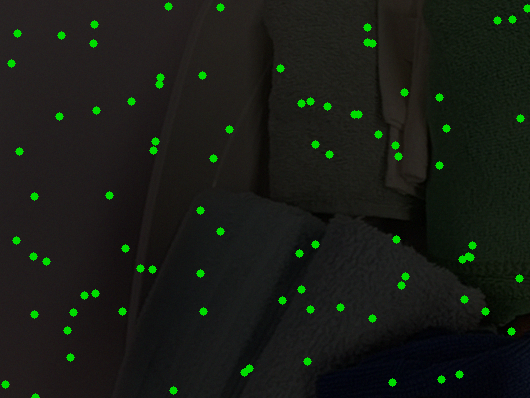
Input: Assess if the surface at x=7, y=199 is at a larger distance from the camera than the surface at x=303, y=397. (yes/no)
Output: Yes
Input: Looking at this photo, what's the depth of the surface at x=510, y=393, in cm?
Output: Looks like 7.6 centimeters.
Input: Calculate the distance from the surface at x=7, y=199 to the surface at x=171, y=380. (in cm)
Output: About 13.0 centimeters, straight-line.
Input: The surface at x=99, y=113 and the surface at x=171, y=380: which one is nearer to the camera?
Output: That's the surface at x=171, y=380.
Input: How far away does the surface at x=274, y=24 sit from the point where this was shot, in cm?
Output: It's 20.6 centimeters away.
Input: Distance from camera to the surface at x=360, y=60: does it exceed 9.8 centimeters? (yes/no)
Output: Yes
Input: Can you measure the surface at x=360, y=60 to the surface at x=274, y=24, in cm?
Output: Around 5.4 centimeters, point to point.
